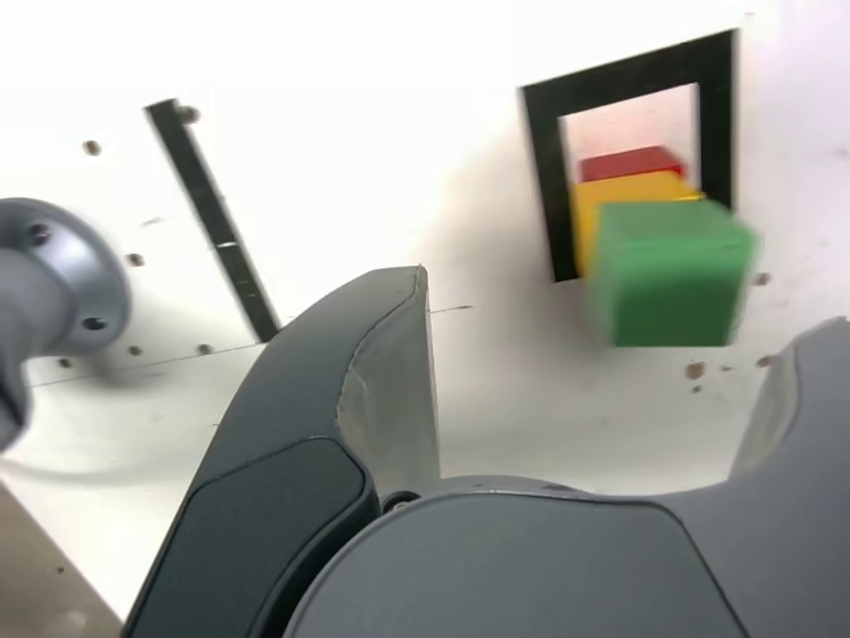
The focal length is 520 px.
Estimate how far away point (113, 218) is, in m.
0.304
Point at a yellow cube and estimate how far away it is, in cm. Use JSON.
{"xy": [647, 186], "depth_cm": 21.1}
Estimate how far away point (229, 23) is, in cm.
24.8
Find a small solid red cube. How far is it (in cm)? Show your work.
Pixel: (654, 158)
Edges: (579, 165), (680, 161)
Apparent span = √((680 - 579)² + (165 - 161)²) = 101 px
True span ≈ 4.7 cm
Distance from the camera = focal length × true span / apparent span = 520 × 4.7 / 101 = 24.2 cm
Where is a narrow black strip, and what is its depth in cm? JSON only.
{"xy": [181, 146], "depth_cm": 27.9}
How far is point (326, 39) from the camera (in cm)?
24.7
